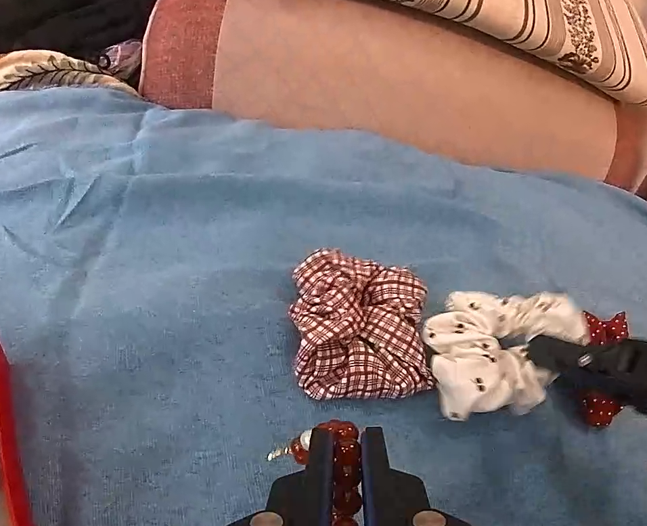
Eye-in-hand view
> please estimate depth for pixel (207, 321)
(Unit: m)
0.214 m.
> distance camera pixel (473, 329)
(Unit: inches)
8.3 in.
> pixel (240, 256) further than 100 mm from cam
Yes.
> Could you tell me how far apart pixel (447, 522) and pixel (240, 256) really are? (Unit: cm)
21.6 cm.
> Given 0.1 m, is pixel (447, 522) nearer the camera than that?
Yes.
